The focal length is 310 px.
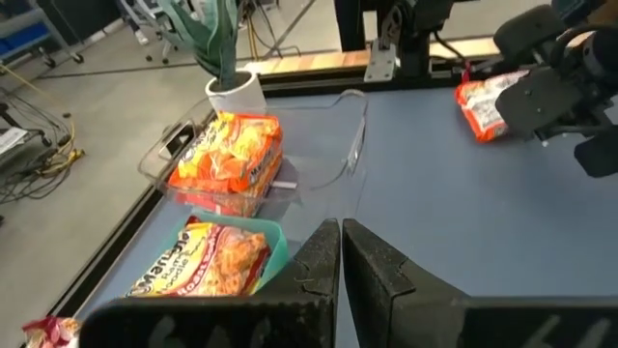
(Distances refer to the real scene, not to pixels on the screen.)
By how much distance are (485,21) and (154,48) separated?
3.729 metres

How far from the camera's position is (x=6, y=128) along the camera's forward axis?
276.3 cm

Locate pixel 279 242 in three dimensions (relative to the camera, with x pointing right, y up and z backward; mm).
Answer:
(-30, -61, -294)

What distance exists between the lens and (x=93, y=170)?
220.0cm

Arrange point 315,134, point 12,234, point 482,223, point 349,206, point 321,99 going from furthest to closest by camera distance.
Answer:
point 12,234 > point 321,99 > point 315,134 > point 349,206 > point 482,223

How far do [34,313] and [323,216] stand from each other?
5.744 ft

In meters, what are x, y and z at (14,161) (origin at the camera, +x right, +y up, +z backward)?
(-2.389, 0.120, -2.484)

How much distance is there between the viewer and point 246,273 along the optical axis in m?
0.277

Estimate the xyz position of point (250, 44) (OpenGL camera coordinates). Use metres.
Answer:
(-0.626, 1.349, -3.191)

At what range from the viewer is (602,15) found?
416mm

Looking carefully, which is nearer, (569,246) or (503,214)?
(569,246)

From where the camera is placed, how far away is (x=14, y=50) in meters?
3.627

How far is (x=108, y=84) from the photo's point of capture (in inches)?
132.58

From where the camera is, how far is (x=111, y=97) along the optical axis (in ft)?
10.204

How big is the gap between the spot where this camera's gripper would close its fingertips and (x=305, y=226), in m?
0.271

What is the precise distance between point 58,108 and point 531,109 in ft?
13.416

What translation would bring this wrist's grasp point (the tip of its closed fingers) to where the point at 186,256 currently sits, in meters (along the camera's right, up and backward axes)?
(-0.128, -0.056, -0.184)

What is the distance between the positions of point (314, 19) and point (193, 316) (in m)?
3.793

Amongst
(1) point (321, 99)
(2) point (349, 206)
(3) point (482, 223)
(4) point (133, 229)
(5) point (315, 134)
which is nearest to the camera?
(3) point (482, 223)

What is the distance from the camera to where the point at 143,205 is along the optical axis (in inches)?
17.91

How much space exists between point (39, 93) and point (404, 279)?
4.795 m

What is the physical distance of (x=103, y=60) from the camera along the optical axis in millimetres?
4040

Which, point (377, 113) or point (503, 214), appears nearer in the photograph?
point (503, 214)

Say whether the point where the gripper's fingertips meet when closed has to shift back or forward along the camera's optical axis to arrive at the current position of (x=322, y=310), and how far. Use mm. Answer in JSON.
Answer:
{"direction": "back", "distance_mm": 74}

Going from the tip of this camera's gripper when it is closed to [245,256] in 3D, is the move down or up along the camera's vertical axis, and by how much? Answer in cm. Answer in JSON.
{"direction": "down", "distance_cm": 5.4}

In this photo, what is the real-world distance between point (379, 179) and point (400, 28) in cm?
24.8

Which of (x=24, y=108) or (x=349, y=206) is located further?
(x=24, y=108)
